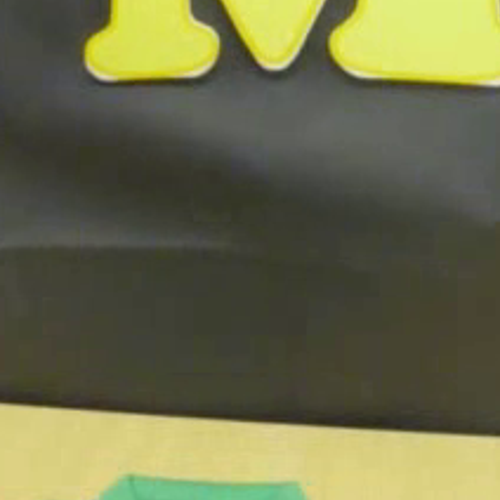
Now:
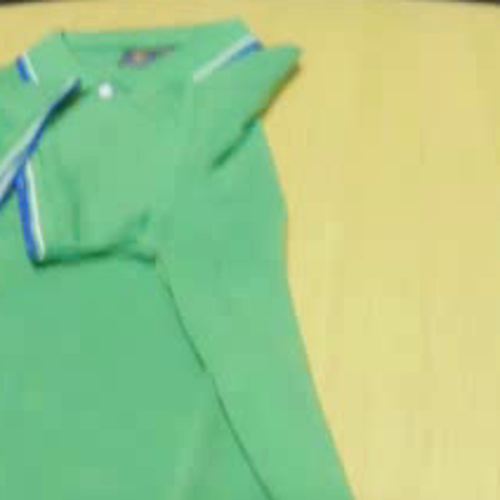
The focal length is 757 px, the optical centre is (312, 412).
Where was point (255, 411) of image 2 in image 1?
out of view
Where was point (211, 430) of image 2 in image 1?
out of view
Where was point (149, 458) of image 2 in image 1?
out of view
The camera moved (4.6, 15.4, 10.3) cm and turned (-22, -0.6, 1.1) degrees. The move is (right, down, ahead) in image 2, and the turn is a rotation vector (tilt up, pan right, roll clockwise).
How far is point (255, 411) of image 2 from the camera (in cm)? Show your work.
Match in image 1: out of view, so can't triangulate
Depth by eye: about 28.8 cm
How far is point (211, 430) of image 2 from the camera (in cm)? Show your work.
Match in image 1: out of view, so can't triangulate
Depth by eye: about 28.2 cm
